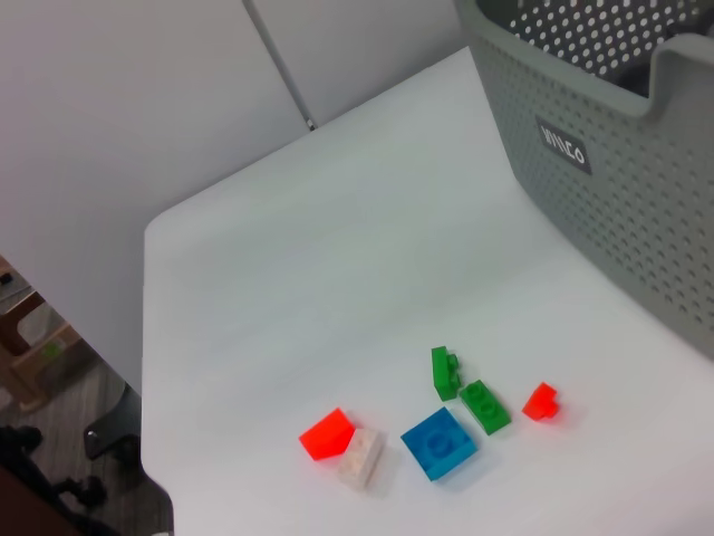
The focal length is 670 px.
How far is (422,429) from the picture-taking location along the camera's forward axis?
1.281ft

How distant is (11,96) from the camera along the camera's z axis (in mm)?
684

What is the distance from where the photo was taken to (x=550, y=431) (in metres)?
0.368

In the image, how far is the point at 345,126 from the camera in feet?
2.482

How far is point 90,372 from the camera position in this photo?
1.941 meters

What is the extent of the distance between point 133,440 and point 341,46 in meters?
1.076

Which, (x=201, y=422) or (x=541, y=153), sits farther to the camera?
(x=201, y=422)

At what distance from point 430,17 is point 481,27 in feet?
1.238

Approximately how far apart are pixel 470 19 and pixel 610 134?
14.2 centimetres

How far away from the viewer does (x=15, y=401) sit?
6.483 feet

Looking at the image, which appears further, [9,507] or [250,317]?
[9,507]

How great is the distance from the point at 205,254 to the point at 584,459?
0.441 metres

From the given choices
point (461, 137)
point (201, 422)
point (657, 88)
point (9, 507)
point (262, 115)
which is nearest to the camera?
point (657, 88)

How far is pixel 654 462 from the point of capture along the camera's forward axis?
33.2 centimetres

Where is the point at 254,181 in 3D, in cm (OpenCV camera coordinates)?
(-12.1, -10.1, 75.2)

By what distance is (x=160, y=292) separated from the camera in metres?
0.659

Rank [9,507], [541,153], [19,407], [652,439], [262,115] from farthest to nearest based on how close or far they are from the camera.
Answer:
[19,407] → [9,507] → [262,115] → [541,153] → [652,439]

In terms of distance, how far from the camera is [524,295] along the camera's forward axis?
45.0 centimetres

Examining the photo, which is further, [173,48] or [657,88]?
[173,48]

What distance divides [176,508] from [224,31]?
1.562ft

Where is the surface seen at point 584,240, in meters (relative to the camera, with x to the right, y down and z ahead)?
(0.138, -0.020, 0.424)

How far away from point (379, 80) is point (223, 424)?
0.455 m

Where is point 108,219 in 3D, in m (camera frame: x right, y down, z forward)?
(-0.295, -0.061, 0.786)
